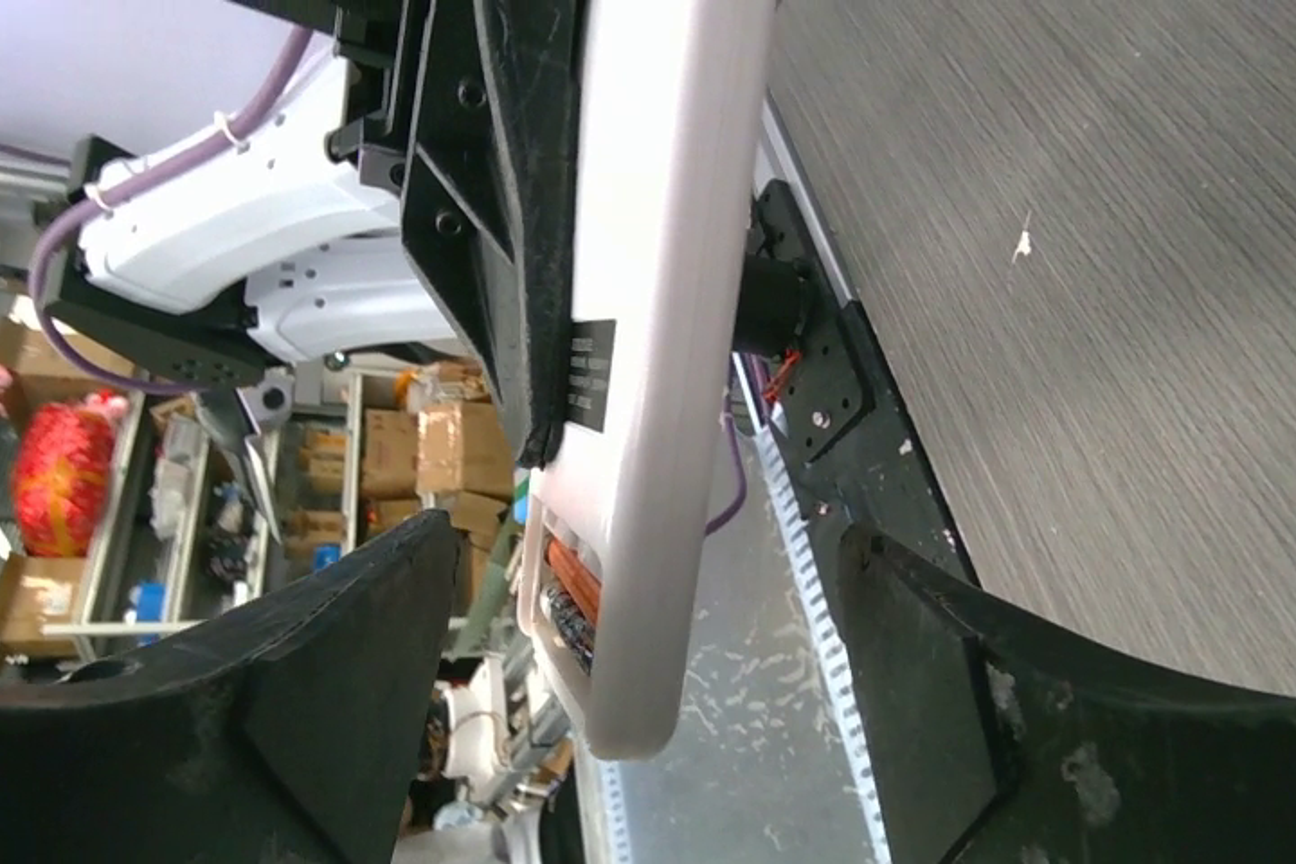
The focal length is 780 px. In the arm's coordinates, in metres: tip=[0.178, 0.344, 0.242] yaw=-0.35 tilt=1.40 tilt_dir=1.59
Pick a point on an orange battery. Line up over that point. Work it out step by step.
Orange battery: pixel (573, 580)
Where the gripper would land: (643, 522)
Gap right in the picture ~ 0.010 m, ignoring height (the point only appears left of the landing spot because of the viewpoint)
Gap up in the picture ~ -0.013 m
Picture right, in the arm's axes = (cos(yaw), sin(yaw)) = (cos(-0.35), sin(-0.35)) = (0.939, -0.343)
Picture up, in the arm's axes = (-sin(yaw), cos(yaw)) = (0.343, 0.939)
Move = gap right * picture right + gap up * picture up = 0.010 * (0.939, -0.343) + (-0.013) * (0.343, 0.939) = (0.005, -0.016) m
Target = tip + move = (0.178, 0.344) + (0.005, -0.016) = (0.183, 0.328) m
Distance to move = sqrt(0.005**2 + (-0.016)**2) = 0.017 m
Lined up already (within 0.02 m)? 0.017 < 0.02, so yes
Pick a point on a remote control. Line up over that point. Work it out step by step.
Remote control: pixel (666, 270)
Where the gripper would land: (643, 522)
Gap right in the picture ~ 0.050 m
Gap up in the picture ~ 0.024 m
Picture right, in the arm's axes = (cos(yaw), sin(yaw)) = (cos(-0.35), sin(-0.35)) = (0.939, -0.343)
Picture up, in the arm's axes = (-sin(yaw), cos(yaw)) = (0.343, 0.939)
Move = gap right * picture right + gap up * picture up = 0.050 * (0.939, -0.343) + 0.024 * (0.343, 0.939) = (0.055, 0.005) m
Target = tip + move = (0.178, 0.344) + (0.055, 0.005) = (0.233, 0.349) m
Distance to move = sqrt(0.055**2 + 0.005**2) = 0.055 m
Lined up already (within 0.02 m)? 0.055 >= 0.02, so no
